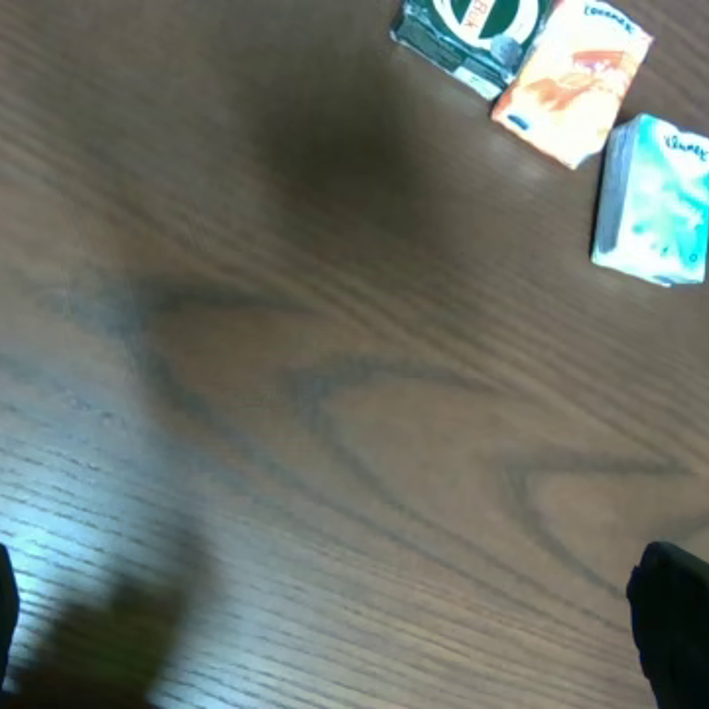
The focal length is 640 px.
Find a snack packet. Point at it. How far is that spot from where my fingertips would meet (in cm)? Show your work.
Where the fingertips would meet: pixel (310, 582), depth ≈ 9.5 cm
Snack packet: pixel (560, 101), depth ≈ 30.1 cm
Ahead = object depth − fingertip depth = 30.1 − 9.5 = 20.6 cm
Right of the fingertips ≈ 11.6 cm
Down from the fingertips ≈ -15.4 cm
Total distance = √(ahead² + right² + down²) = √(20.6² + 11.6² + (-15.4)²) = 28.2 cm
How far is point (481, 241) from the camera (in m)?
0.313
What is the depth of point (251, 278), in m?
0.282
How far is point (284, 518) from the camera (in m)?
0.279
